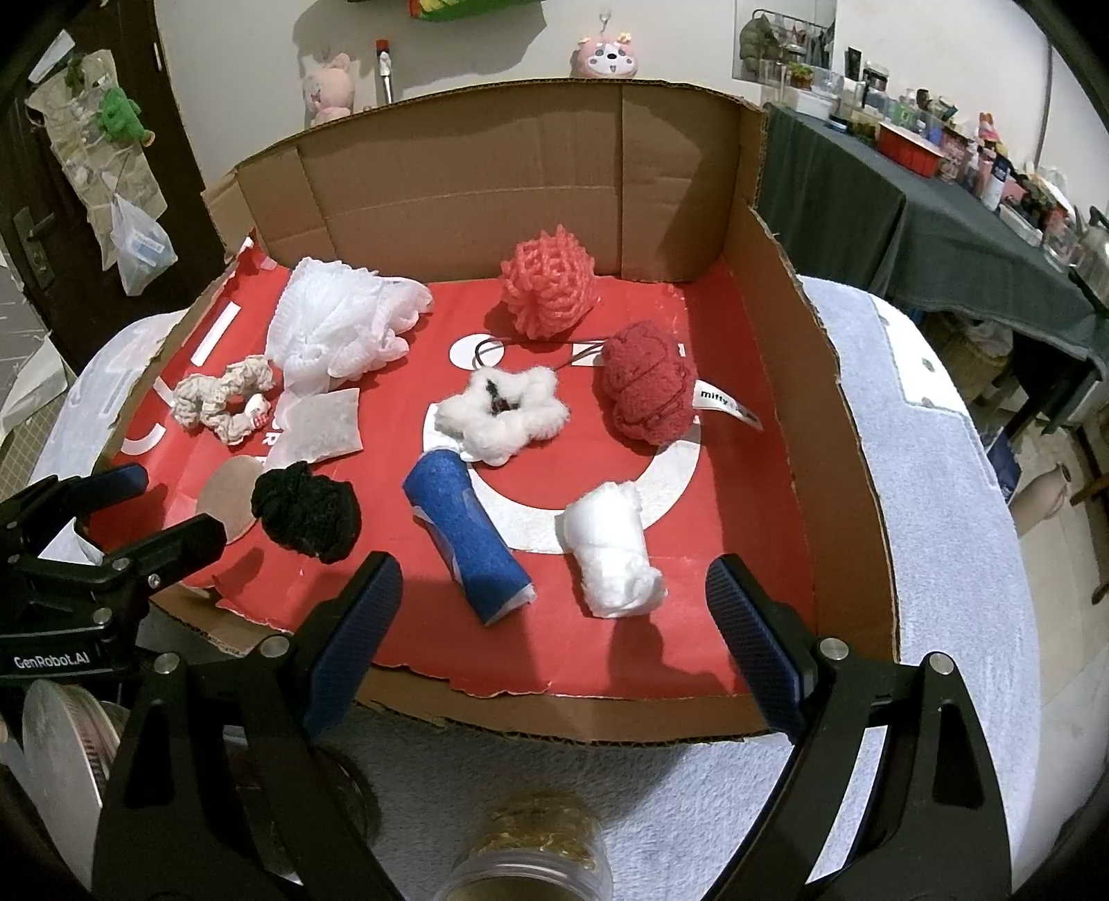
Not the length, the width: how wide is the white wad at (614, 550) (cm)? Approximately 2.6cm.
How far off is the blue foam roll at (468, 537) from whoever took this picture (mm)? The camera is 159mm from the blue foam roll at (468, 537).
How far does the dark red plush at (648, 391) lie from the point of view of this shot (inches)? 7.1in or so.
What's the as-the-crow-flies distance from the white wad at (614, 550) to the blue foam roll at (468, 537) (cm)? About 5.5cm apart.
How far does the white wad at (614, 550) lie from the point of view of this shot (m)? 0.149m.
